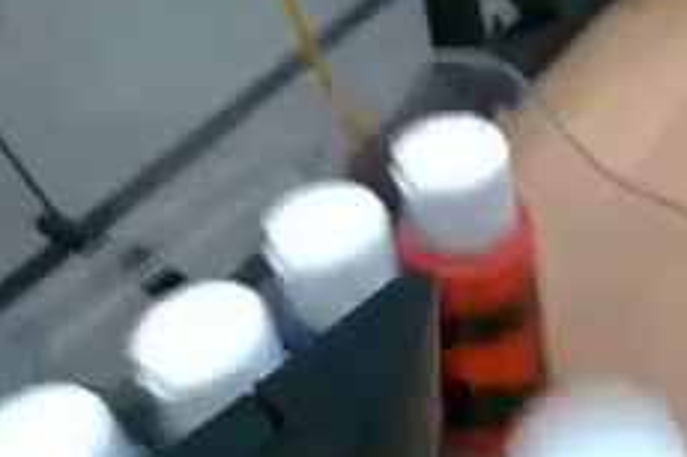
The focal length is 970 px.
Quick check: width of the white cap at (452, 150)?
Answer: 0.025 m or so.
